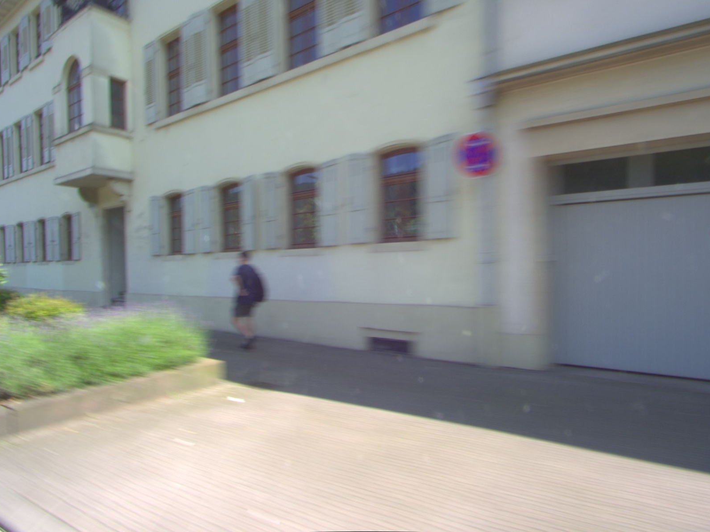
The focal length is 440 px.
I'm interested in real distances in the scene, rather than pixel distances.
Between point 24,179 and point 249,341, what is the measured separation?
15.1 meters

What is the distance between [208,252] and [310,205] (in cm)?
309

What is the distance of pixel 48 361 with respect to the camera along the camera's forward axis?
13.9 ft

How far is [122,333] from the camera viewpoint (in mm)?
4935

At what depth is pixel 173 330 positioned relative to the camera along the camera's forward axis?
5.37 meters

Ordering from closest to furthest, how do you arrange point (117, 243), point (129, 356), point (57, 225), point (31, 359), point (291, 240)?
point (31, 359) → point (129, 356) → point (291, 240) → point (117, 243) → point (57, 225)

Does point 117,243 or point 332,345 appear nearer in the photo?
point 332,345

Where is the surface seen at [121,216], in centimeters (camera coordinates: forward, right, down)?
(1382, -729, -150)

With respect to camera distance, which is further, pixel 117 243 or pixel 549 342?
pixel 117 243

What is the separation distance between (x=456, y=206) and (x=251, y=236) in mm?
4475

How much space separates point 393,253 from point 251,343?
3022mm

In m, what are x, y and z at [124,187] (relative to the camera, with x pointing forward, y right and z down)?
(12.02, -6.26, -2.05)

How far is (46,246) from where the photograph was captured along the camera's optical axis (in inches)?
648

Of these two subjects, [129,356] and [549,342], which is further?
[549,342]

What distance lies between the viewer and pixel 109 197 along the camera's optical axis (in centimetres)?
1293

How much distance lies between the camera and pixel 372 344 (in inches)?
288

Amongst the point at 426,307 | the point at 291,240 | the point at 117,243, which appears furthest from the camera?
the point at 117,243

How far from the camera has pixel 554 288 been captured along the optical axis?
5895 mm

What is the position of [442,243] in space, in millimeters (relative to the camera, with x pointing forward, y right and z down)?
(6469, 1312, -323)

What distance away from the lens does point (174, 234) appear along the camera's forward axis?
11.3m

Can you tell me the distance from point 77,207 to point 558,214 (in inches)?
570

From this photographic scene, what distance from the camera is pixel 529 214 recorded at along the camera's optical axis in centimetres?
570

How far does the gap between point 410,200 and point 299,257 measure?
235cm
